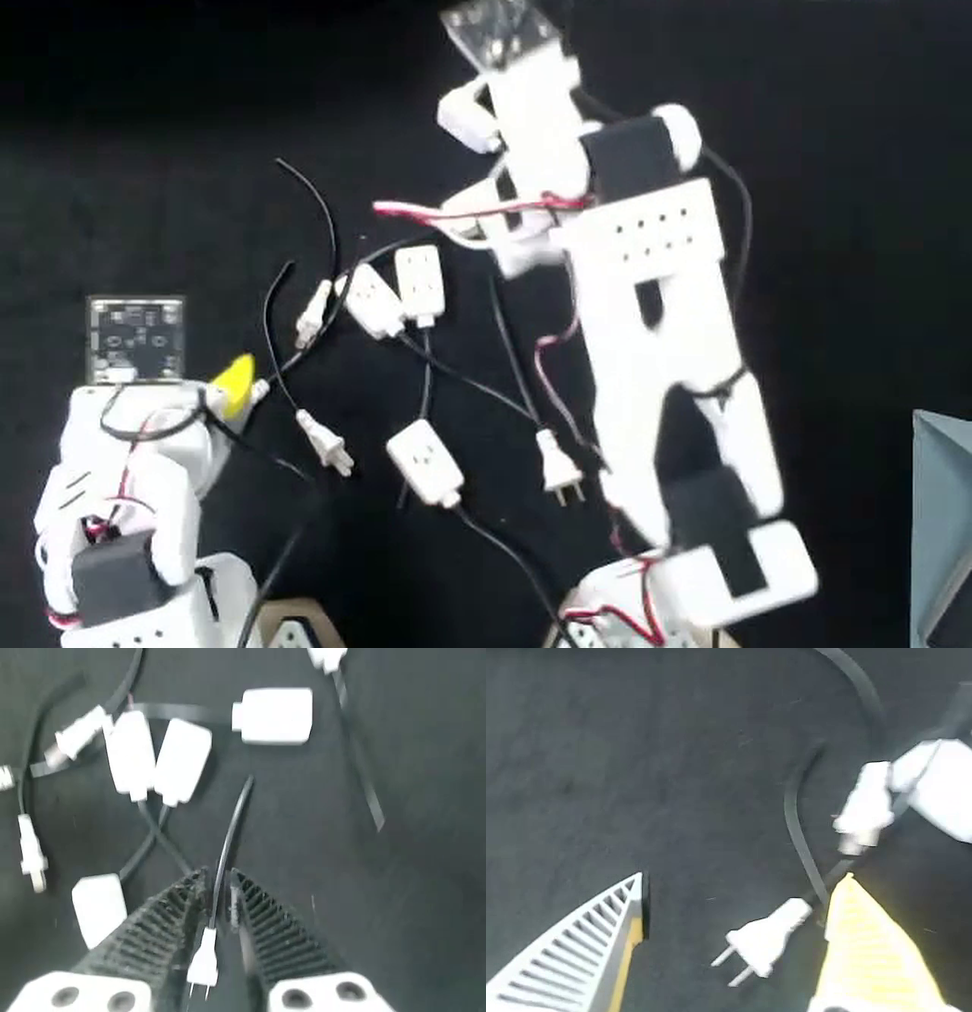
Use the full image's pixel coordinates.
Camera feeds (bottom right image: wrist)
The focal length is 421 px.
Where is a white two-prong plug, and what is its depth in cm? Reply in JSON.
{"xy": [763, 943], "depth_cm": 19.7}
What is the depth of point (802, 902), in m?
0.208
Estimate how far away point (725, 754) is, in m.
0.257
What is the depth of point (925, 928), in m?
0.196
